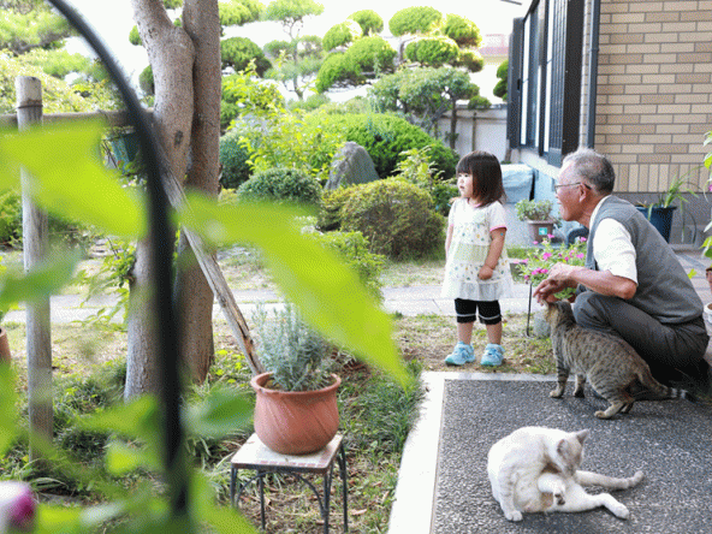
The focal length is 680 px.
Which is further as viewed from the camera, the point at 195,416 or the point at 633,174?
the point at 633,174

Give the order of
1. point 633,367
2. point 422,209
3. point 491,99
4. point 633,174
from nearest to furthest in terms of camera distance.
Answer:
point 633,367 → point 633,174 → point 422,209 → point 491,99

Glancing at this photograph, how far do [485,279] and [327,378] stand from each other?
138 centimetres

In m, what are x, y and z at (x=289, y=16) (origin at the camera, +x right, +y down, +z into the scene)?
(-2.08, -7.82, 21.11)

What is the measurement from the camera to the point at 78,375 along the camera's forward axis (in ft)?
11.1

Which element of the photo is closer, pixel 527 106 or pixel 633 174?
pixel 633 174

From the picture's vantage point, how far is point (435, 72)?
16.5 meters

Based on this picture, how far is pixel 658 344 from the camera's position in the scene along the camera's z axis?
3252 mm

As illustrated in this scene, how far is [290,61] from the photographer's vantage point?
20497 mm

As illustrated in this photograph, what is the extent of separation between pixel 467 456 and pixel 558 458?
1.75 feet

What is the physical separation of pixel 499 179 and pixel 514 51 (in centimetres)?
1101

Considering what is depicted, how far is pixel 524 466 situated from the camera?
2.41 metres

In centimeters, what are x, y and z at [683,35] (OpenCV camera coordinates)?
(305, -215, 630)

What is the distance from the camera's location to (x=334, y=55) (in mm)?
20186

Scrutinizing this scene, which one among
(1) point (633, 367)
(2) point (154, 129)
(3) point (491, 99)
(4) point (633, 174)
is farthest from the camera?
(3) point (491, 99)

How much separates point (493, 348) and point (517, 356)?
0.27 meters

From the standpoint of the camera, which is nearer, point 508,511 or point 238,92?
point 508,511

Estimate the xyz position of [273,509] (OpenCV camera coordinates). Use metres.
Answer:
(-0.33, 0.97, 2.72)

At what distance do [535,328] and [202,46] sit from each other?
9.07 feet

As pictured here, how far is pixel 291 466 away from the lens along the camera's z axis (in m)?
2.27

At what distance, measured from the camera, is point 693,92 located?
6.38 m

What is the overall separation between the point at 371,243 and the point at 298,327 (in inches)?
180

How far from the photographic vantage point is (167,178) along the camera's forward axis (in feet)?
0.70
